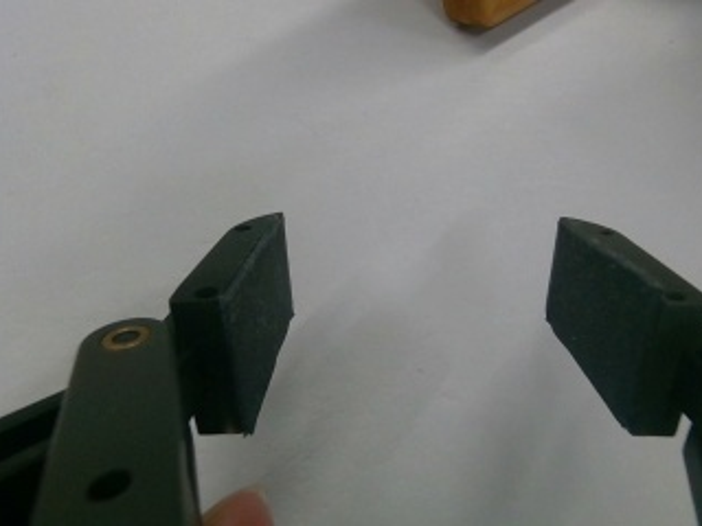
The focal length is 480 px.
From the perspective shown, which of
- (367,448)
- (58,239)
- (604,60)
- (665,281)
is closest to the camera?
(665,281)

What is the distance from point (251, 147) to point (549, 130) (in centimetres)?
10.3

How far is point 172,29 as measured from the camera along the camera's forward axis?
181 millimetres

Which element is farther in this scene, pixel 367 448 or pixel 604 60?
pixel 604 60

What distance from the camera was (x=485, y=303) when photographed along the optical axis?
131 millimetres

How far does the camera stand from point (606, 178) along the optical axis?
0.502ft

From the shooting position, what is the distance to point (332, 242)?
13.9 cm

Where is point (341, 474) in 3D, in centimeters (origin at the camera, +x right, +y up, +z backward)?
(-0.2, -4.9, -11.0)

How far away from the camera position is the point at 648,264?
3.03 inches

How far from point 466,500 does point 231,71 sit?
155 millimetres

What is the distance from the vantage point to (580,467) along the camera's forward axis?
0.110 meters

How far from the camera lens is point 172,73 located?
0.170 metres

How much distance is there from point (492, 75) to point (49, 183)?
15.2cm

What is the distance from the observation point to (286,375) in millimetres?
120

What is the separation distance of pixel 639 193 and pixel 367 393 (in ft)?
0.366

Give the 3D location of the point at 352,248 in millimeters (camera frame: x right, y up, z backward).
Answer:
(1, 4, -138)

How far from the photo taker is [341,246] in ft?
0.455

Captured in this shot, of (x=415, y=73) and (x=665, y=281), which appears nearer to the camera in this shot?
(x=665, y=281)

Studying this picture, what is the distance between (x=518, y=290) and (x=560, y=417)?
36mm

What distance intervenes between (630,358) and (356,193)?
0.306 ft

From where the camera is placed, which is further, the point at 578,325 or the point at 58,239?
the point at 58,239

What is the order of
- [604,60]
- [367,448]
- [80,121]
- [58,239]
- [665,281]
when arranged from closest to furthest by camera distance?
[665,281] < [367,448] < [58,239] < [80,121] < [604,60]

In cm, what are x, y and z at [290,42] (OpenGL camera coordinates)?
(-2.2, 8.3, -18.0)
